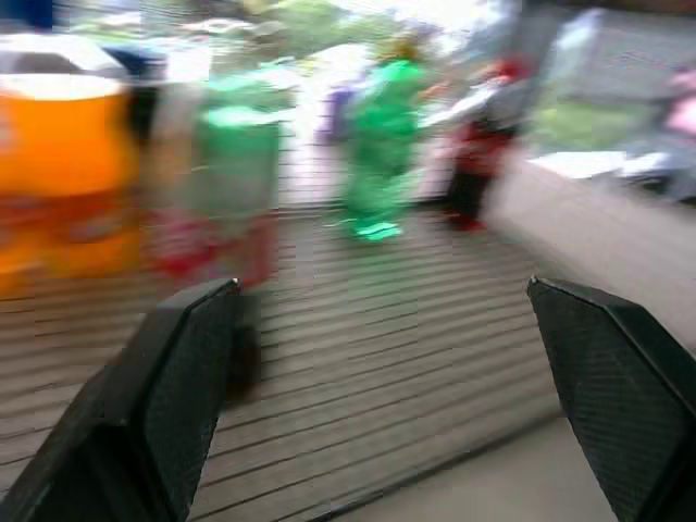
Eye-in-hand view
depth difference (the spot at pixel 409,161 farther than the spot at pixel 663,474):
27.7 centimeters
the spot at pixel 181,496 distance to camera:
6.8 centimeters
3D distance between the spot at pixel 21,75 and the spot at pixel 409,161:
24.5 centimeters
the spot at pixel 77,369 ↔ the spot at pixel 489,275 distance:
30.6 centimeters
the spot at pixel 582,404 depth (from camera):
8.0 centimeters
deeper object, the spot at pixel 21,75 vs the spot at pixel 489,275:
The spot at pixel 489,275
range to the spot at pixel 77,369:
21.0 centimeters
